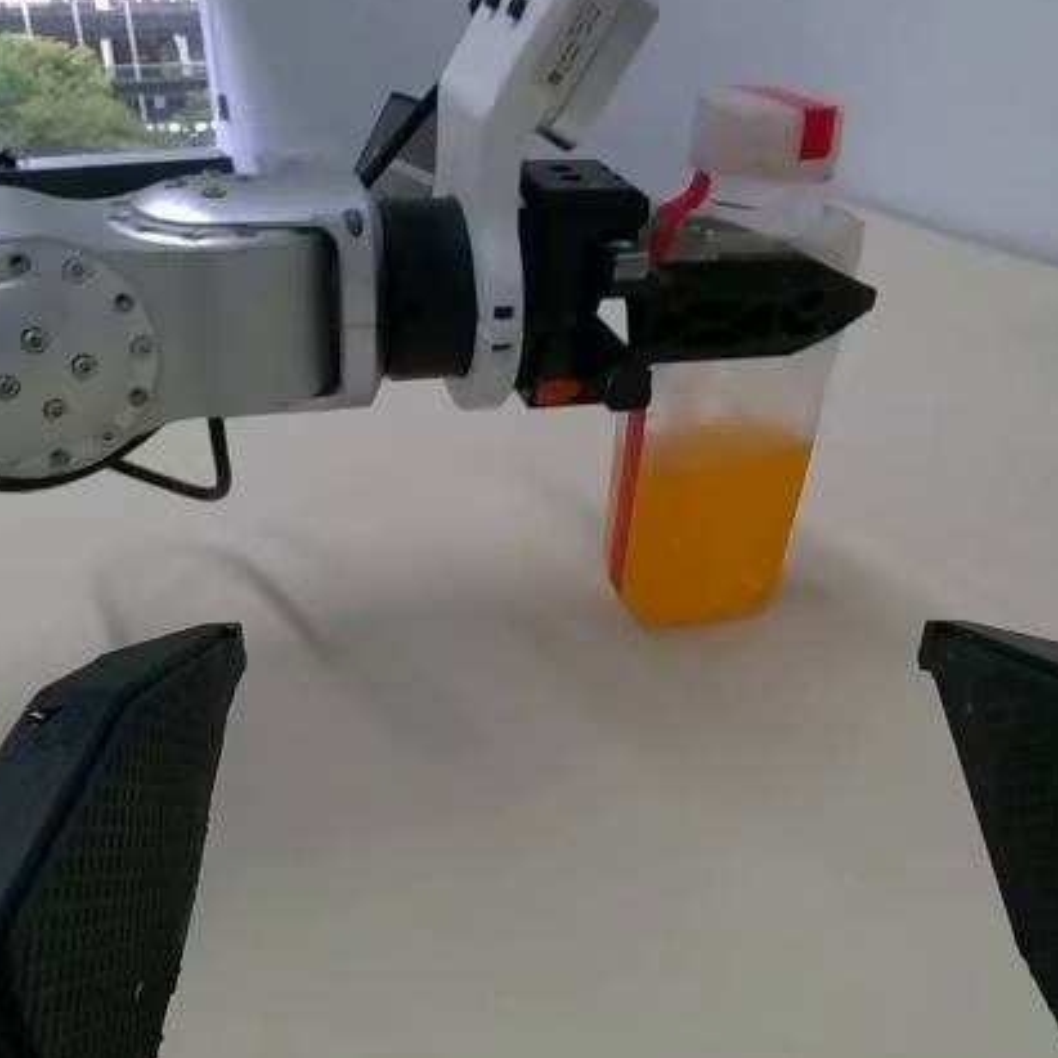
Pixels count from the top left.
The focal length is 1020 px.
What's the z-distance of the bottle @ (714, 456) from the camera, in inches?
About 12.7 in
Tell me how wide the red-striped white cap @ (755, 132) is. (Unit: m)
About 0.027 m
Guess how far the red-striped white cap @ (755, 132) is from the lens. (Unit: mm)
About 290 mm
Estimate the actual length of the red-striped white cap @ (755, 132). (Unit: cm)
About 4.2 cm
